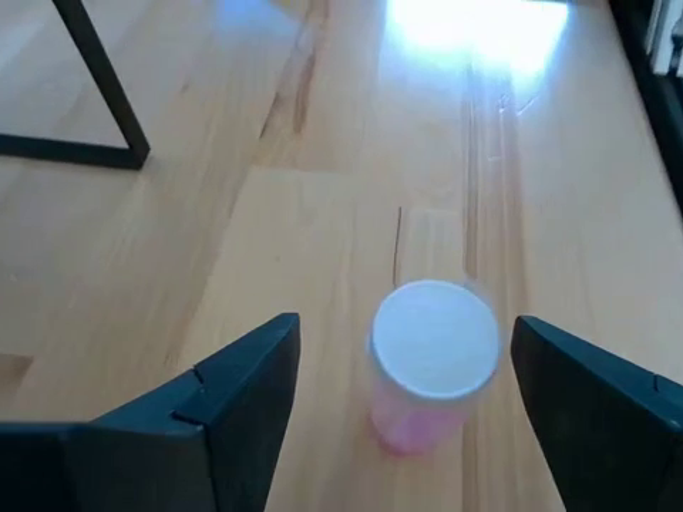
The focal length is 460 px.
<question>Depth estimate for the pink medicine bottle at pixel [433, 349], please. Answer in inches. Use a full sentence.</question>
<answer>Relative to the camera, the pink medicine bottle at pixel [433, 349] sits at a depth of 3.7 inches.</answer>
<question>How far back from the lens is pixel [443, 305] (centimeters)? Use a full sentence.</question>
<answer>Seen from the camera, pixel [443, 305] lies at a depth of 9.9 centimeters.</answer>
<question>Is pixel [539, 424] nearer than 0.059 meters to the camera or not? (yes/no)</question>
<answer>No</answer>
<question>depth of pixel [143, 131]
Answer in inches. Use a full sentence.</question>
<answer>From the lens, pixel [143, 131] is about 8.6 inches away.</answer>
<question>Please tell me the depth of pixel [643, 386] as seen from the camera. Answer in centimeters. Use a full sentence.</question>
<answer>Pixel [643, 386] lies at roughly 6.6 centimeters from the camera.</answer>
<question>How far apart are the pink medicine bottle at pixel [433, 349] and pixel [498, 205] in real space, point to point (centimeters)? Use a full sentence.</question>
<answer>The Euclidean distance from the pink medicine bottle at pixel [433, 349] to pixel [498, 205] measures 11.7 centimeters.</answer>
